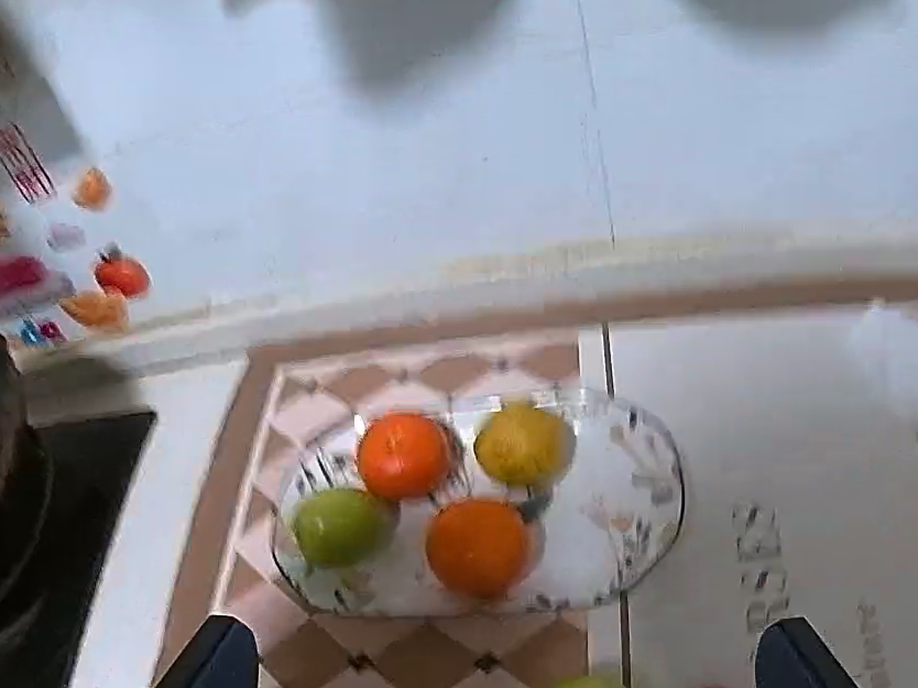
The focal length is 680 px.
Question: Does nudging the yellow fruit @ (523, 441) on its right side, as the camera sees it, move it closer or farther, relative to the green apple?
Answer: closer

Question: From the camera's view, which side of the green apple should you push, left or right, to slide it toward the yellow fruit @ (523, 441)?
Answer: left

